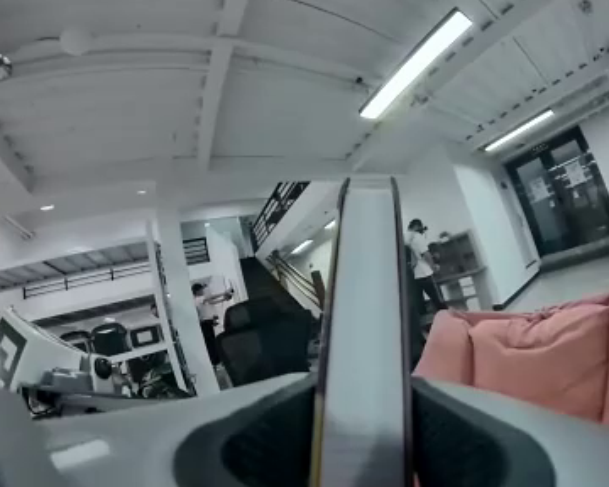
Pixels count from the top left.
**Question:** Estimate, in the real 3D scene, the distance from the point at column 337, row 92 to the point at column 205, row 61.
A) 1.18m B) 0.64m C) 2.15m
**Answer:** A

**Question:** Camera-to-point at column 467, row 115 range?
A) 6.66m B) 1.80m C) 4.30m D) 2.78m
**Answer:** D

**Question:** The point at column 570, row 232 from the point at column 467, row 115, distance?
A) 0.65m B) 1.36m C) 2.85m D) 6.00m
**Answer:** C

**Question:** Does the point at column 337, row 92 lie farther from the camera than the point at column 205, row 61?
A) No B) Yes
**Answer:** B

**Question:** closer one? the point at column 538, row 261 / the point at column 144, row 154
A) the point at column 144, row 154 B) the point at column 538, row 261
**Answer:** A

